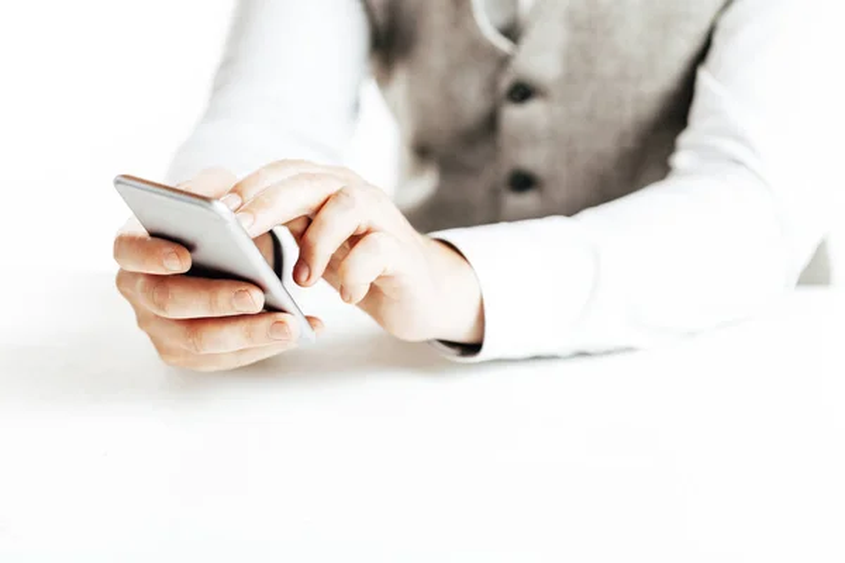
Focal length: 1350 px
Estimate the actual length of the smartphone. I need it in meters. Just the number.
0.129
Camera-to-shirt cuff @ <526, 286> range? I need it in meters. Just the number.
0.798
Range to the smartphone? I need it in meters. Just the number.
0.685
